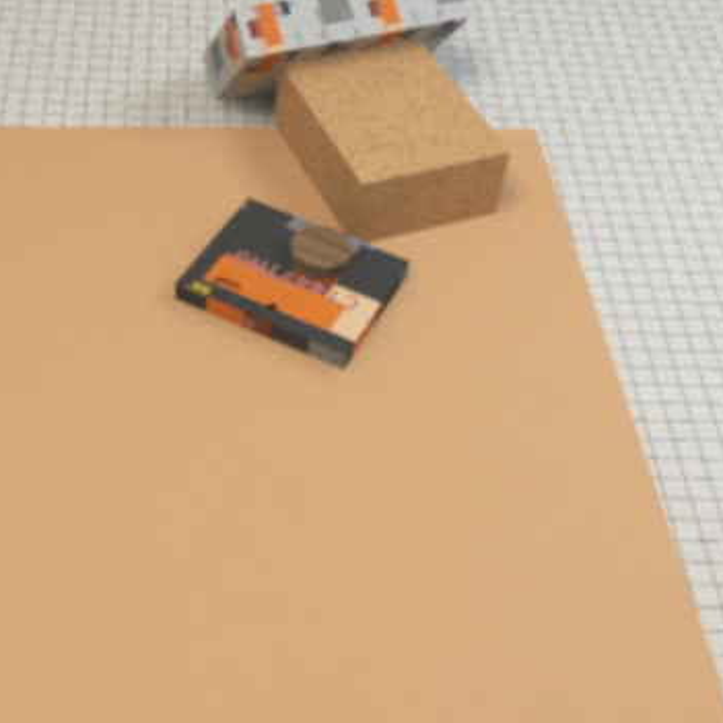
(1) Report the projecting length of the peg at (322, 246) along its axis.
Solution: 0.008 m
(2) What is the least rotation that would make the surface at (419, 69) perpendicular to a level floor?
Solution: 90°
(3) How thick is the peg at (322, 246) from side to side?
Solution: 0.030 m
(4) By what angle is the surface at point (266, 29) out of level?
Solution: 36°
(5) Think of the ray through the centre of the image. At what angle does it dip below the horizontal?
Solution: 46°
